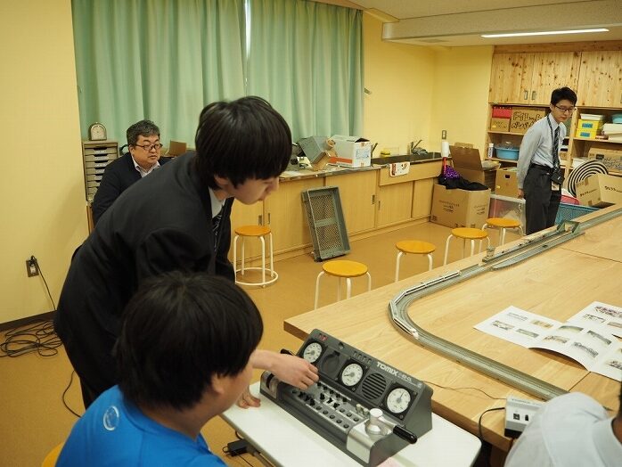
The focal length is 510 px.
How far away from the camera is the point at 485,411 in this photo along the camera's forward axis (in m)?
1.28

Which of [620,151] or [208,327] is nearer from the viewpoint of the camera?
[208,327]

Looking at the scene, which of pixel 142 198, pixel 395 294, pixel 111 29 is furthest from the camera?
pixel 111 29

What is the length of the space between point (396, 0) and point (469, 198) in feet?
7.20

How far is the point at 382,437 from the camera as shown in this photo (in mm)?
1087

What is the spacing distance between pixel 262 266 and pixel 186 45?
1915 millimetres

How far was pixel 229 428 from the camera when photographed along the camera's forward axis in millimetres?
2396

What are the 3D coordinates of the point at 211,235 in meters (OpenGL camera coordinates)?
(-0.24, -0.01, -1.22)

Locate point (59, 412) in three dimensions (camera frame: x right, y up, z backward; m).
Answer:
(-1.22, -0.87, -2.48)

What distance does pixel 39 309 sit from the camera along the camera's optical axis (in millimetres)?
3381

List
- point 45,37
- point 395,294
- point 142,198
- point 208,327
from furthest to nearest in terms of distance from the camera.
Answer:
point 45,37 > point 395,294 > point 142,198 > point 208,327

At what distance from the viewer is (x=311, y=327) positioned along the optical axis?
1.69 metres

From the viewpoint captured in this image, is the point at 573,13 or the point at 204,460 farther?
the point at 573,13

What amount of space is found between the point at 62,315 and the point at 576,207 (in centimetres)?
453

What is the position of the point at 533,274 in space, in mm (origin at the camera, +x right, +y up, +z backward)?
(995, -182, -2287)

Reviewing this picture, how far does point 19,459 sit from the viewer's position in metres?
2.16

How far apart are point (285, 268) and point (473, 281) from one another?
2467 mm

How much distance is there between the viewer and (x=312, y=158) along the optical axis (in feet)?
16.4

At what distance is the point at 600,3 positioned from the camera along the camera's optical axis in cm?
439

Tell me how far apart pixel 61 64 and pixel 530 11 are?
4.10 metres

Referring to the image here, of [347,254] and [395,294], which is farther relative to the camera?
[347,254]

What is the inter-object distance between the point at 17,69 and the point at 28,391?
6.05 ft

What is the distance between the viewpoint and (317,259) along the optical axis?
4680 mm
